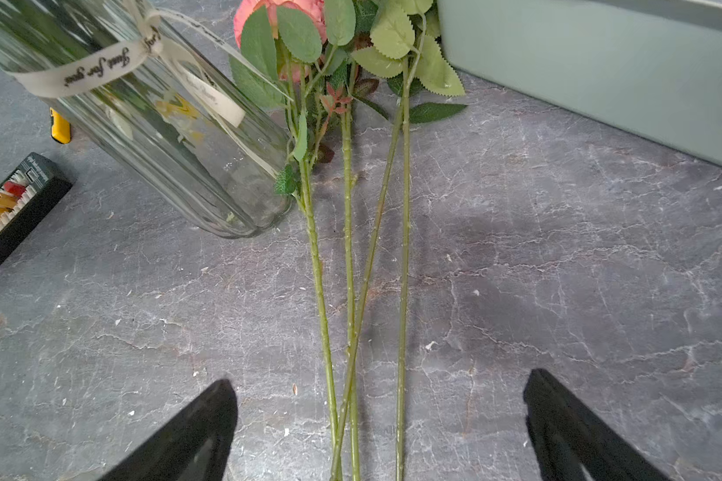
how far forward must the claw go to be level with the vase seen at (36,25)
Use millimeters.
77
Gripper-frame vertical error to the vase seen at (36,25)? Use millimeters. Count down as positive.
-105
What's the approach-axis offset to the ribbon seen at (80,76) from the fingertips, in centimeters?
8.6
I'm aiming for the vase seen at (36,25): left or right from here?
left
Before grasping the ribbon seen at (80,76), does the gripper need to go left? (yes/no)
yes
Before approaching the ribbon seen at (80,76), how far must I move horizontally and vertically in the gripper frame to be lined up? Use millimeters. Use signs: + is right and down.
(-136, -88)
